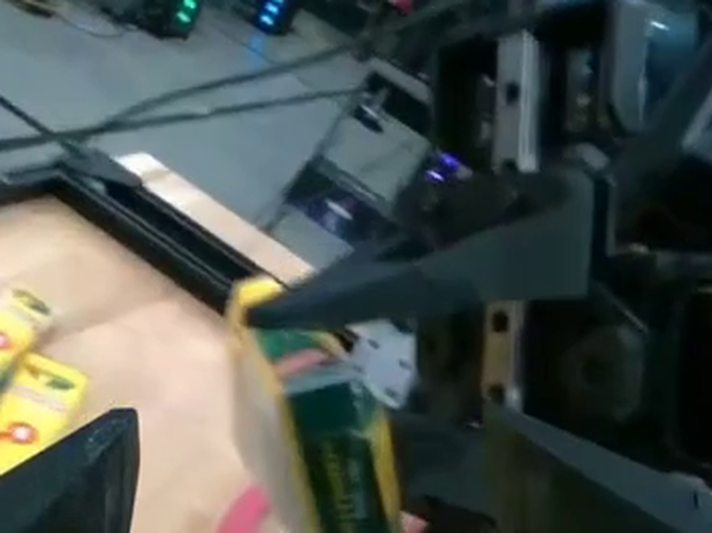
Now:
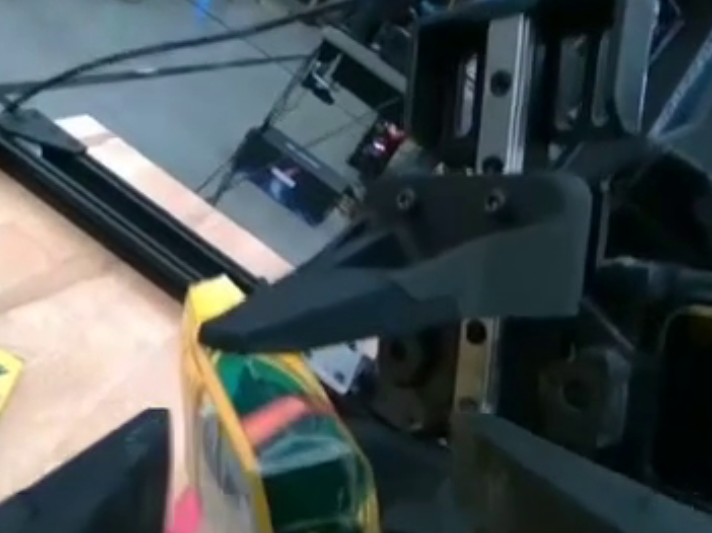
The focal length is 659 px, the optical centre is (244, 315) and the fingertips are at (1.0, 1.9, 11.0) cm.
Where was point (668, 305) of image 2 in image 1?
[680, 287]
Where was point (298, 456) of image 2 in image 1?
[317, 379]
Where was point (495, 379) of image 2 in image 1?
[520, 364]
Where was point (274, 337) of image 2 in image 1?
[307, 314]
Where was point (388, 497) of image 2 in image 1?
[413, 465]
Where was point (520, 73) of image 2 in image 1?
[528, 84]
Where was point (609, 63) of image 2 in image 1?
[607, 70]
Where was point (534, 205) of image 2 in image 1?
[542, 197]
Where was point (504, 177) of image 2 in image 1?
[518, 175]
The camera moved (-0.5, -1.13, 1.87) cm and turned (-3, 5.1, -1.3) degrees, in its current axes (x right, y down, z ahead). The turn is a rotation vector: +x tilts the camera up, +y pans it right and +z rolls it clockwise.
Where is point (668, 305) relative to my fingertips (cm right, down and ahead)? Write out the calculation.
Match in image 1: (680, 287)
Lens distortion: small
With the camera's turn undone = (680, 287) rotated by (3, -5.1, 1.3) degrees = (602, 263)
Parallax in x = 602 - 668 = -66 px
Pixels from centre = 602 - 244 = 358 px
Depth = (focal length * move right - pixels from centre * move ahead) / parallax = (659 * (-0.5) - 358 * 1.87) / (-66) = (-329.5 - 669.46) / (-66) = -998.96 / (-66) = 15.1 cm
Right of the camera = (x - centre x) * depth / focal length = (668 - 244) * 15.1 / 659 = 9.7 cm
Down from the camera = (y - centre y) * depth / focal length = (305 - 315) * 15.1 / 659 = -0.2 cm
From the fingertips = (right, down, depth) - fingertips = (9.7, -0.2, 15.1) - (1.0, 1.9, 11.0) = (8.7, -2.1, 4.1) cm
Between the fingers? no
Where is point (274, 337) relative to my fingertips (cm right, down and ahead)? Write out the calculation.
Match in image 1: (307, 314)
Lens distortion: small
With the camera's turn undone = (307, 314) rotated by (3, -5.1, 1.3) degrees = (249, 280)
Parallax in y = 280 - 337 = -57 px
Pixels from centre = 280 - 315 = -35 px
Depth = (focal length * move down - pixels from centre * move ahead) / parallax = (659 * (-1.13) - (-35) * 1.87) / (-57) = (-744.67 - (-65.45)) / (-57) = -679.22 / (-57) = 11.9 cm
Right of the camera = (x - centre x) * depth / focal length = (274 - 244) * 11.9 / 659 = 0.5 cm
Down from the camera = (y - centre y) * depth / focal length = (337 - 315) * 11.9 / 659 = 0.4 cm
From the fingertips = (right, down, depth) - fingertips = (0.5, 0.4, 11.9) - (1.0, 1.9, 11.0) = (-0.5, -1.5, 0.9) cm
Between the fingers? maybe
